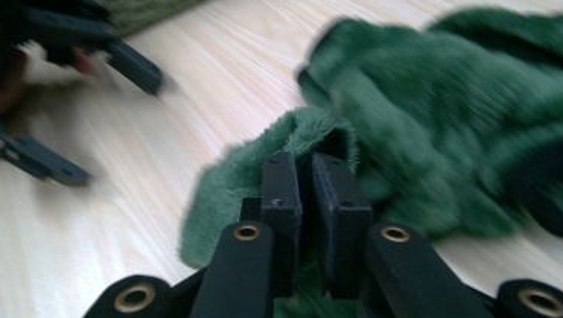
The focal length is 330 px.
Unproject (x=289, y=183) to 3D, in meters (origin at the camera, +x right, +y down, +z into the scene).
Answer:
(0.002, 0.006, 0.084)

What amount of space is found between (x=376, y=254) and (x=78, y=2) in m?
0.24

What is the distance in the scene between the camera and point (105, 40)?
215 mm

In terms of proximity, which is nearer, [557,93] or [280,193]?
[280,193]

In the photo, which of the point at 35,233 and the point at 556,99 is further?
the point at 35,233

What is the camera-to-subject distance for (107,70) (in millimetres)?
267

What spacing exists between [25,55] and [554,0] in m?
0.40

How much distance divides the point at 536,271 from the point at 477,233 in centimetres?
2.8

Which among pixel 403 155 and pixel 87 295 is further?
pixel 87 295

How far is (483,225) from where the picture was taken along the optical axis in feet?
0.49

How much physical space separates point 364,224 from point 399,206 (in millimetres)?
67

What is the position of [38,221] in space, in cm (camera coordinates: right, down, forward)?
(-14.3, 3.7, 18.9)

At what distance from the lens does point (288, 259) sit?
0.08m

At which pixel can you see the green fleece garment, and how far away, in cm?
(435, 117), 15.0 cm

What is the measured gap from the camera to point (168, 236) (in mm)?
176

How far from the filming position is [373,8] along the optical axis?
0.28 metres

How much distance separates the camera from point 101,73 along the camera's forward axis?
265 millimetres

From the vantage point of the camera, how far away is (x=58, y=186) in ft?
0.66
